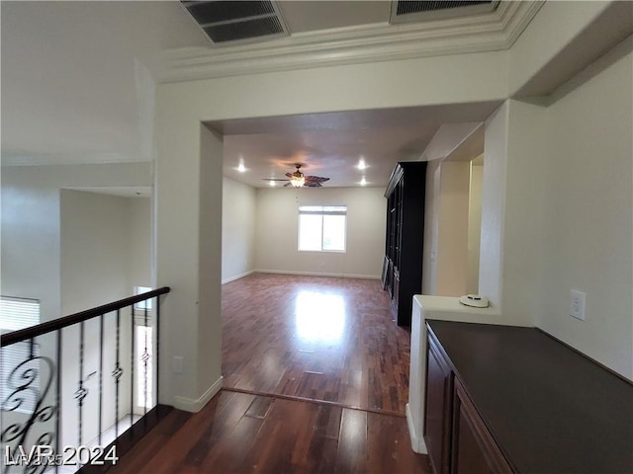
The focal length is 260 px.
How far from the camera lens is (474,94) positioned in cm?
161

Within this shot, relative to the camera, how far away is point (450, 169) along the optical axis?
3146 mm

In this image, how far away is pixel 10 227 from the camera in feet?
14.0

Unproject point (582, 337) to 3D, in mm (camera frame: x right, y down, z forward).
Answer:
(1255, 474, 1218)

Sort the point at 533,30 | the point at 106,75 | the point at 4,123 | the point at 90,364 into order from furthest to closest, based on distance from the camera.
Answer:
the point at 90,364, the point at 4,123, the point at 106,75, the point at 533,30

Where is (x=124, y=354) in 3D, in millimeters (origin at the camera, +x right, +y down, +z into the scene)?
(-3499, 2132, 4688)

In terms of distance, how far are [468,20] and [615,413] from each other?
6.49ft

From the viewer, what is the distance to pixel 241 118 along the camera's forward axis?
6.37ft

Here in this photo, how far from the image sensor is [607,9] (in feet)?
3.09

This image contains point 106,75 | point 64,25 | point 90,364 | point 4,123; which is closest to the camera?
point 64,25

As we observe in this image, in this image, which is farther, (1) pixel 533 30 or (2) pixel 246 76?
(2) pixel 246 76

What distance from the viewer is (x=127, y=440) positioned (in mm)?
1718

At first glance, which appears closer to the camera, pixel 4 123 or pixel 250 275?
pixel 4 123

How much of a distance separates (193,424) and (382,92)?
2695 mm

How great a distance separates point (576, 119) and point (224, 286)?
6.47 metres

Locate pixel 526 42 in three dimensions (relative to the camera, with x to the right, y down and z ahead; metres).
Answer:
(1.13, -1.05, 1.39)

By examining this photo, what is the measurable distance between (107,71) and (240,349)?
2966 mm

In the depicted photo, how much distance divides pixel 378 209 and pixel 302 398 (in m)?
6.18

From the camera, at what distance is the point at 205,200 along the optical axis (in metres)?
2.06

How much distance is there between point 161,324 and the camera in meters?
2.07

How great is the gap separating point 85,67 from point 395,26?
2.32 m

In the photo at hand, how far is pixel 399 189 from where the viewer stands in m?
4.72
